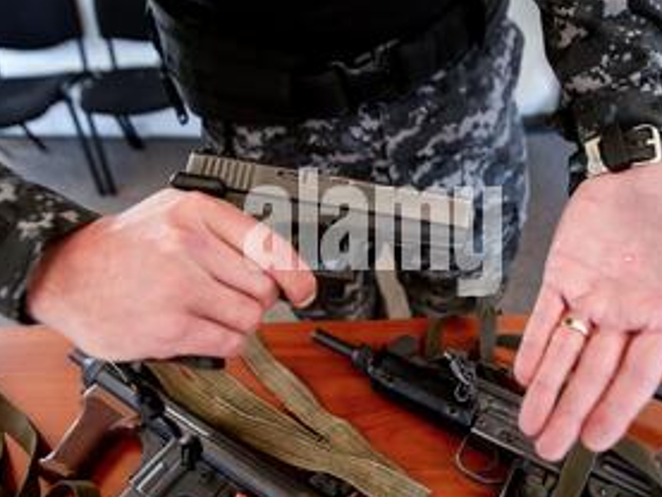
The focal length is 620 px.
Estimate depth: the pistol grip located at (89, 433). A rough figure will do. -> 554 mm
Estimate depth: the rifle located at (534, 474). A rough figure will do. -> 514 mm
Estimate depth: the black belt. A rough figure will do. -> 611 mm
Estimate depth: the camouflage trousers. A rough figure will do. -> 694 mm
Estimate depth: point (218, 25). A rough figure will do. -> 598 mm
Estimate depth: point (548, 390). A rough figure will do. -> 442 mm
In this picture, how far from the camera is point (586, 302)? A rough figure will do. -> 463 mm
